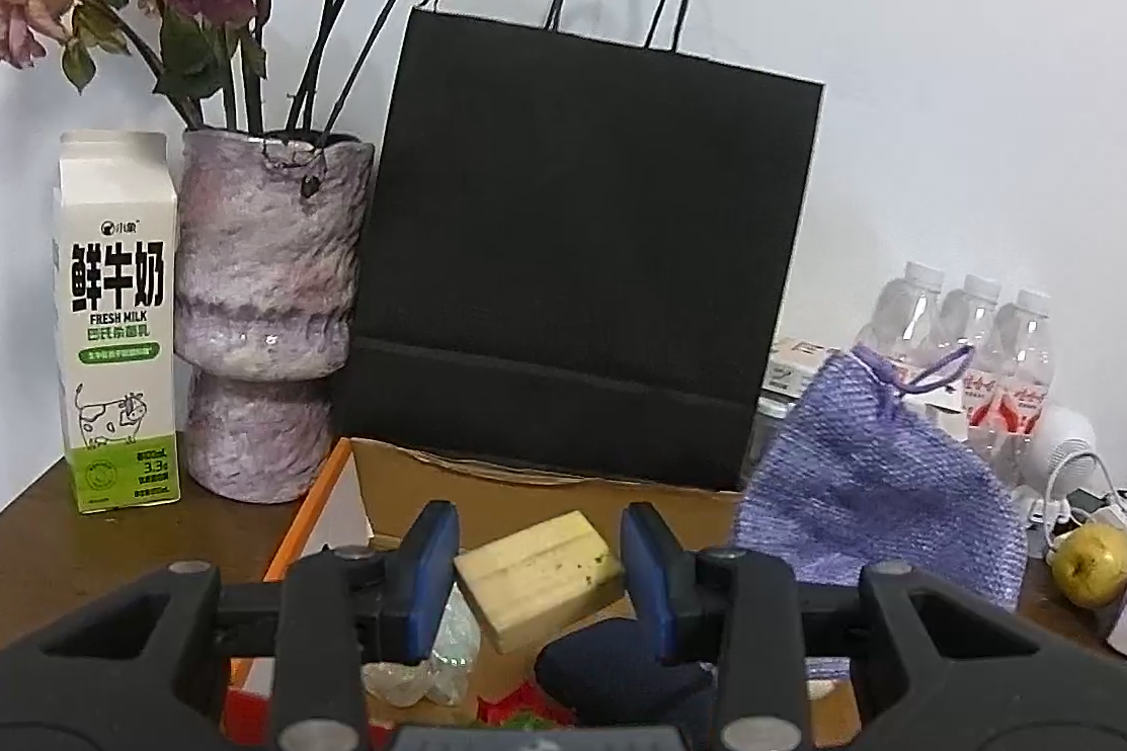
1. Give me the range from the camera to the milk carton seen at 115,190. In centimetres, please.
The camera is 37.9 centimetres from the milk carton seen at 115,190.
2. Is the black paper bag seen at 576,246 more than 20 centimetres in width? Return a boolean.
True
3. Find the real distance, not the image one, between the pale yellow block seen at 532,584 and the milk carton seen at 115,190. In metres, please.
It's about 0.368 metres.
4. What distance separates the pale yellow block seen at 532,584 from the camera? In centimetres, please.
Around 13.5 centimetres.
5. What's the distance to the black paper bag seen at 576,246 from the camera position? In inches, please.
Approximately 17.3 inches.
